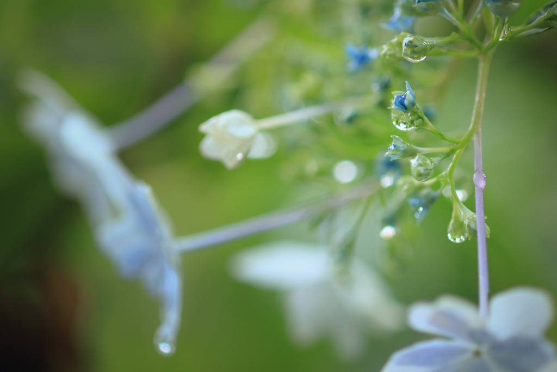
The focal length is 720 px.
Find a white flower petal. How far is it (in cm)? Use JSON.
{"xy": [282, 265], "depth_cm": 13.5}
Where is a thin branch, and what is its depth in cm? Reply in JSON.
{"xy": [268, 221], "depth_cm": 10.9}
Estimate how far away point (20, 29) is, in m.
0.18
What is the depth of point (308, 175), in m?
0.11
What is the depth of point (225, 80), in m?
0.15
